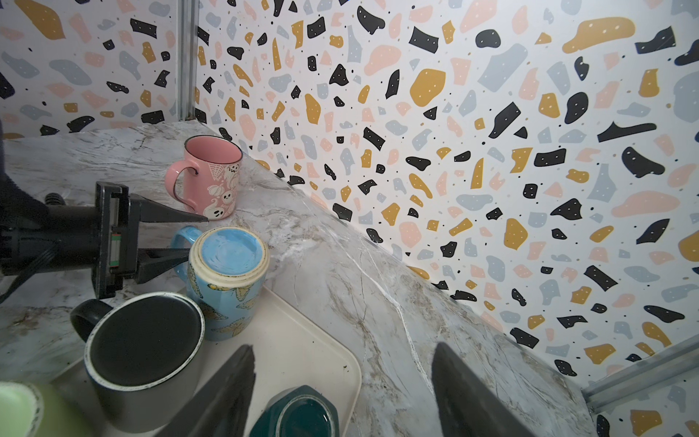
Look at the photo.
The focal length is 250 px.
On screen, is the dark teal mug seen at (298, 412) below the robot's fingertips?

yes

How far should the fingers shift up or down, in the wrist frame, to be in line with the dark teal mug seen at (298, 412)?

down 0.133 meters

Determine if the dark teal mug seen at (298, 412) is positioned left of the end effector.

yes

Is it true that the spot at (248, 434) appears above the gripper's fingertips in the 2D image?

no

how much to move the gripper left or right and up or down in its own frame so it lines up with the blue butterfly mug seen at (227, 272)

left 0.119 meters and down 0.077 meters

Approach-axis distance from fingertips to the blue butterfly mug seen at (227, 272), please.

0.145 meters

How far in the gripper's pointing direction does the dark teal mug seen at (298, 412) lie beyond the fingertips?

0.049 meters

